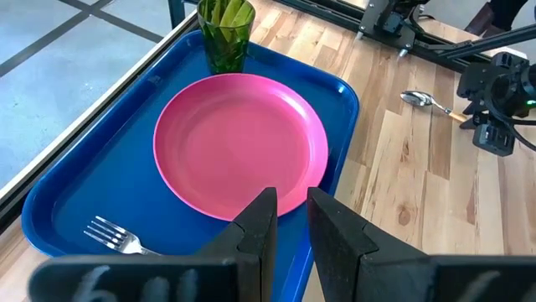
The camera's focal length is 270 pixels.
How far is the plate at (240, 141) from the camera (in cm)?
38.9
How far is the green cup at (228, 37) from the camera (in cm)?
42.3
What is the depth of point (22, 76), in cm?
142.8
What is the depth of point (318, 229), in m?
0.087
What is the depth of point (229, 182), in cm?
38.5
